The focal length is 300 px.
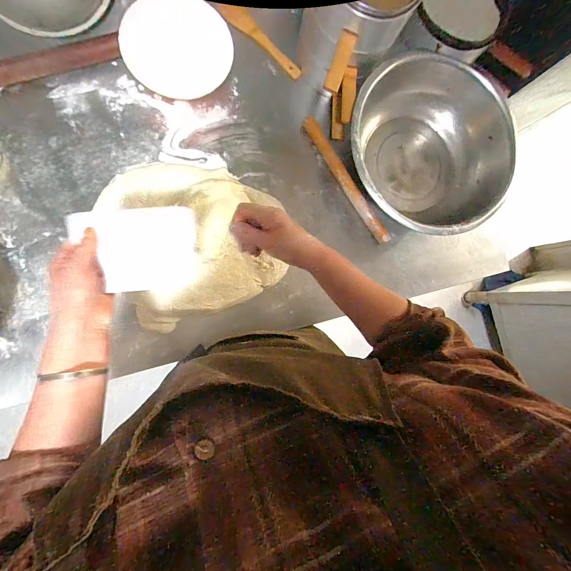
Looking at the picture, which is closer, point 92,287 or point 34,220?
point 92,287

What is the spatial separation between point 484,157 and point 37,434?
32.52 inches

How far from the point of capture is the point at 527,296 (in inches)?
51.29

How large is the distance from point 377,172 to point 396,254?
0.608ft

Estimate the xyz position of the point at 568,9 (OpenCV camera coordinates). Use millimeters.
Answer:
(479, -467, 500)

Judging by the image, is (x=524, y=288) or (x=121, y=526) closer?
(x=121, y=526)

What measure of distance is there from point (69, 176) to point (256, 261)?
37.9 cm

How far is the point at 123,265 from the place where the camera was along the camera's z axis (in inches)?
18.36

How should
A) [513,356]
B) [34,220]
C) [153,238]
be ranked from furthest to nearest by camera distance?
1. [513,356]
2. [34,220]
3. [153,238]

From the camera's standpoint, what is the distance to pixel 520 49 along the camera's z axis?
1.864 feet

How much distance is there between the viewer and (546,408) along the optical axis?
0.612 feet

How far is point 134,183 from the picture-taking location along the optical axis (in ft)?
1.698

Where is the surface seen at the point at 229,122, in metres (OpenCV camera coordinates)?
(-0.113, -0.329, 0.594)

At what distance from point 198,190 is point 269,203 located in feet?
0.443

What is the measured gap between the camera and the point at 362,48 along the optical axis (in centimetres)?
53.5

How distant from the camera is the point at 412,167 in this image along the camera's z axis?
65.9cm

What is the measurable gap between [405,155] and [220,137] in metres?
0.399

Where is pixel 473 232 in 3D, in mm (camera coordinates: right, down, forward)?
(431, -121, 676)

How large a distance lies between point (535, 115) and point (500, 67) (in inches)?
14.95

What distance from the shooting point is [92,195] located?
0.554 metres

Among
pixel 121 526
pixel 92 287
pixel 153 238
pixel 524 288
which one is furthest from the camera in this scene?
pixel 524 288

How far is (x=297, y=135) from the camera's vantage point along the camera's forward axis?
61.7 centimetres

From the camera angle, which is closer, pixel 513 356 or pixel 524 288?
pixel 524 288
